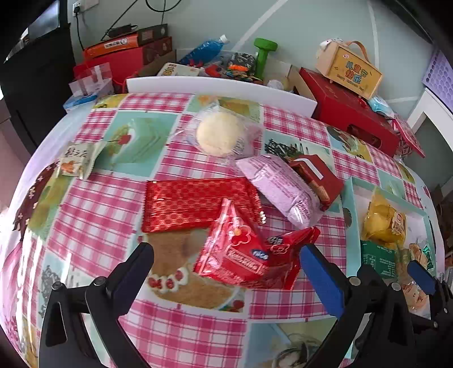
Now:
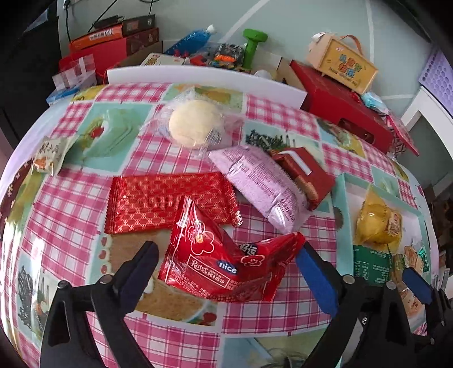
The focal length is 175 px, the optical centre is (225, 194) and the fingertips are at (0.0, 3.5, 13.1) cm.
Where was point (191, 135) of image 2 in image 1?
[218, 144]
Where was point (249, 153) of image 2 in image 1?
[271, 161]
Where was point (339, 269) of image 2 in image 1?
[348, 264]
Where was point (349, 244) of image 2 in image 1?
[357, 241]
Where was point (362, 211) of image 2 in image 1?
[368, 211]
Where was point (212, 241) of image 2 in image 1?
[248, 233]
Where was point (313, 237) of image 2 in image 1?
[325, 234]
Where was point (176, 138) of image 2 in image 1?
[203, 147]
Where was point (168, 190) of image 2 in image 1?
[200, 193]
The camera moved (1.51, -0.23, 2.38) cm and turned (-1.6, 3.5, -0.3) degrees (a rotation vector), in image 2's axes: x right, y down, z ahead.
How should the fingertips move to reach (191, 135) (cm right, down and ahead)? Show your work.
Match in image 1: (218, 144)
Lens distortion: too large to triangulate
Depth: about 16.3 cm
Right of the camera: about -3.4 cm
Down from the camera: about -5.9 cm
From the fingertips = (right, down, depth) - fingertips = (-3.4, -5.9, 16.3) - (0.0, 3.5, 13.1) = (-3.4, -9.4, 3.2) cm
Is that point where the fingertips would close? no
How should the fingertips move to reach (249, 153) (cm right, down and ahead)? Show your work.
Match in image 1: (271, 161)
Lens distortion: too large to triangulate
Depth: about 14.5 cm
Right of the camera = (x - centre x) * depth / focal length = (249 - 225) * 14.5 / 175 = 2.0 cm
Down from the camera = (y - centre y) * depth / focal length = (153 - 194) * 14.5 / 175 = -3.4 cm
From the fingertips = (right, down, depth) - fingertips = (2.0, -3.4, 14.5) - (0.0, 3.5, 13.1) = (2.0, -6.9, 1.4) cm
Is that point where the fingertips would close? no
